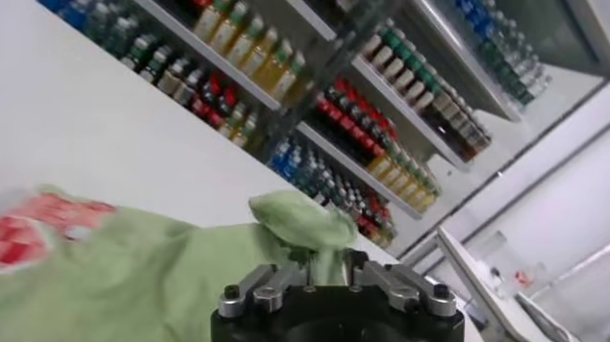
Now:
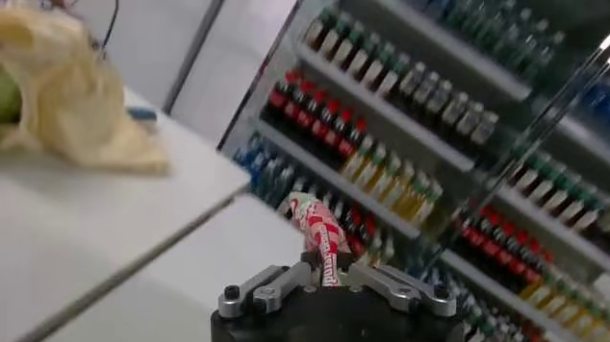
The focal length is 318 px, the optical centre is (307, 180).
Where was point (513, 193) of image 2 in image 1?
[368, 68]
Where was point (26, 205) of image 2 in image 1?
out of view
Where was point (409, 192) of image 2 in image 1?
[271, 60]
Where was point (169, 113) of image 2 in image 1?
out of view
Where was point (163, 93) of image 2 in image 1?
out of view
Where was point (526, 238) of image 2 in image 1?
[376, 114]
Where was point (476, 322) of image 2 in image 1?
[330, 193]
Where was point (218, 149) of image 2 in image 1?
out of view
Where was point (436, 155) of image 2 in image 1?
[307, 29]
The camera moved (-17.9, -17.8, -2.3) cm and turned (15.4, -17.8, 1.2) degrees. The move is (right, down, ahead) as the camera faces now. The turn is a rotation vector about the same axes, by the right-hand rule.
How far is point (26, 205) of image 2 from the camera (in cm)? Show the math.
Match in image 1: out of view, so can't triangulate
Estimated depth ~ 31.4 cm
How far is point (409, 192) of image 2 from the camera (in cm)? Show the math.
Match in image 1: (271, 60)
Lens distortion: small
Without the rotation = (271, 60) rotated by (-15.4, 17.8, -1.2) degrees = (369, 150)
Parallax in y = 150 - 192 = -42 px
Pixels from centre = 150 - 180 = -30 px
Depth = (focal length * move down - pixels from centre * move ahead) / parallax = (318 * (-17.8) - (-30) * (-2.3)) / (-42) = (-5660.4 - 69) / (-42) = -5729.4 / (-42) = 136.4 cm
